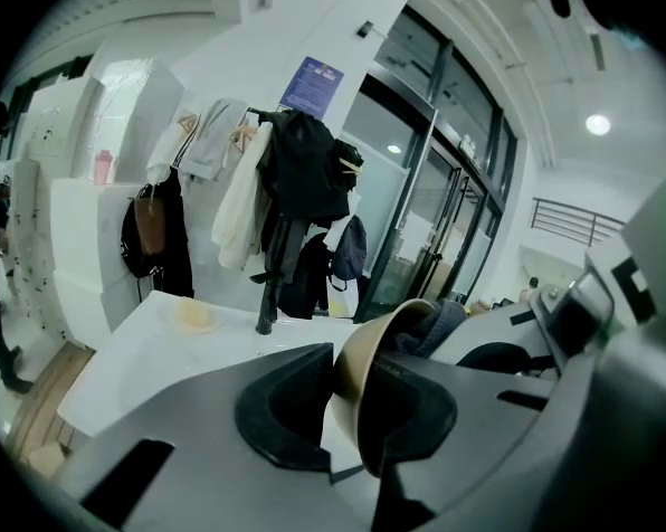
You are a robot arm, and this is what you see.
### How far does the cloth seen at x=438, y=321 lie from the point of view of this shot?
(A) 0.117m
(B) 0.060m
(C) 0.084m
A

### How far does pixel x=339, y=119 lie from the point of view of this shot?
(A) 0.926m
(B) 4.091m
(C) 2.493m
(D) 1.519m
A

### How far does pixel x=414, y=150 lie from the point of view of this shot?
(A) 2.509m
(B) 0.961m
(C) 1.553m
C

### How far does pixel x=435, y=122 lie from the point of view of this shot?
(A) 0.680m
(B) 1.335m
B

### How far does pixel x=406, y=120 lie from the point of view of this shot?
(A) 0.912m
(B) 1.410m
B

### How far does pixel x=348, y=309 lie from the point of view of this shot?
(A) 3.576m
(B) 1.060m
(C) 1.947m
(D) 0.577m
B

